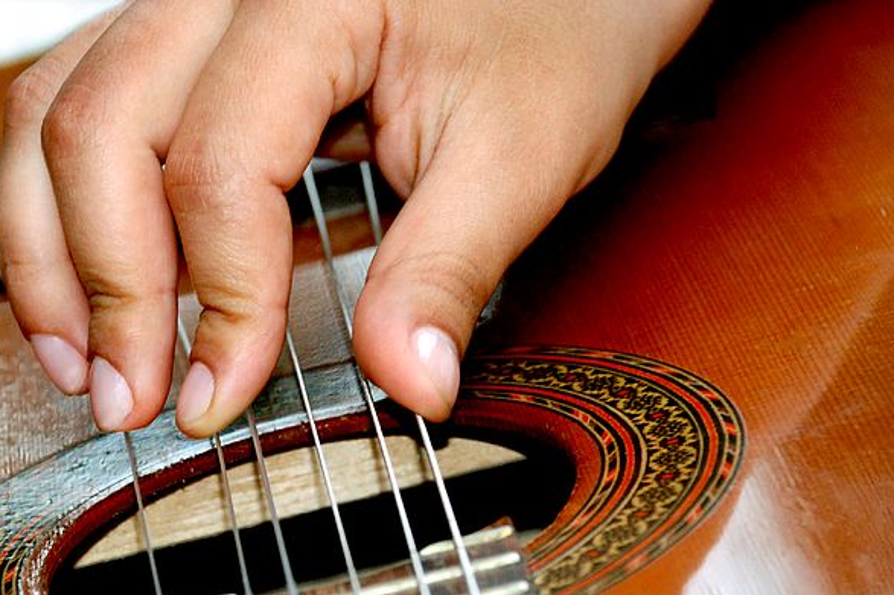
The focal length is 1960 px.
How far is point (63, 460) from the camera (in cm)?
33.6
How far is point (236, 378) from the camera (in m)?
0.308
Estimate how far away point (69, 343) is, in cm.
34.4
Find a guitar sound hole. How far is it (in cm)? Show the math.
Location: (306, 525)
Opposite edges: (51, 585), (571, 466)
Apparent span = √((571 − 51)² + (585 − 466)²) = 533 px
Physical span ≈ 9.5 cm
Distance = focal length × physical span / apparent span = 1960 × 9.5 / 533 = 34.9 cm
